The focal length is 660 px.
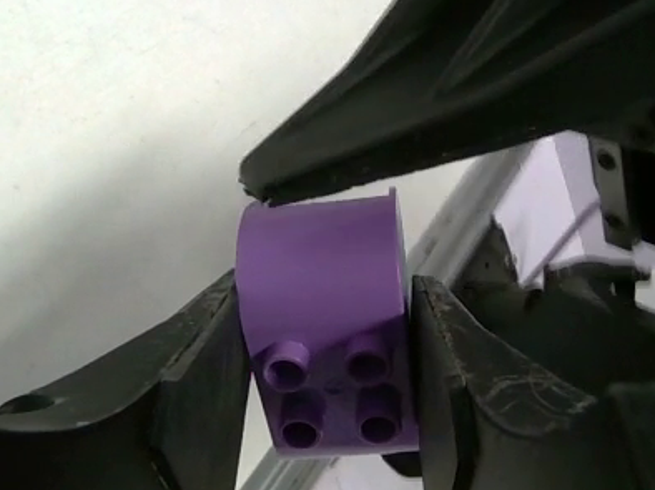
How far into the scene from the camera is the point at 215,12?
35.0cm

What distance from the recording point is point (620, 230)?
6.93 inches

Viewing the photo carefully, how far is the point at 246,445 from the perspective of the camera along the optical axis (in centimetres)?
36.3

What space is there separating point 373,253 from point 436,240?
0.416 metres

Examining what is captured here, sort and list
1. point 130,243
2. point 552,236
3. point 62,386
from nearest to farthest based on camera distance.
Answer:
point 62,386, point 130,243, point 552,236

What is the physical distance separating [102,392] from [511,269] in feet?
1.893

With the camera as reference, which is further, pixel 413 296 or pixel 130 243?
pixel 130 243

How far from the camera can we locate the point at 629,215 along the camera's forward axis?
170 mm

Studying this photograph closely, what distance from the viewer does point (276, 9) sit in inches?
15.28

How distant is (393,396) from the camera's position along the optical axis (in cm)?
13.7

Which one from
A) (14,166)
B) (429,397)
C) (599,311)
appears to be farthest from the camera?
(14,166)

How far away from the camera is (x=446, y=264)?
1.784 ft

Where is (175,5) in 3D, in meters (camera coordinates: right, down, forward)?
(-0.077, -0.122, 0.330)

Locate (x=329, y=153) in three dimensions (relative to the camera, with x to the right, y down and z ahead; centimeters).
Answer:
(0.1, -1.5, 10.6)

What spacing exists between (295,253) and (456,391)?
0.187 feet

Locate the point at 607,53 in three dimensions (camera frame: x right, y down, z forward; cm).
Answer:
(4.1, -2.8, 9.1)

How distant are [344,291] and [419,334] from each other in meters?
0.017

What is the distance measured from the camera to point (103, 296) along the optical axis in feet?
0.976

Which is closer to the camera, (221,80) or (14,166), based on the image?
(14,166)

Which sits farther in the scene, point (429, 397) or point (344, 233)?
point (344, 233)

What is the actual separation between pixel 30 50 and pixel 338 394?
0.705ft

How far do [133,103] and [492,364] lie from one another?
0.858 ft

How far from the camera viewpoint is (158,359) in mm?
94
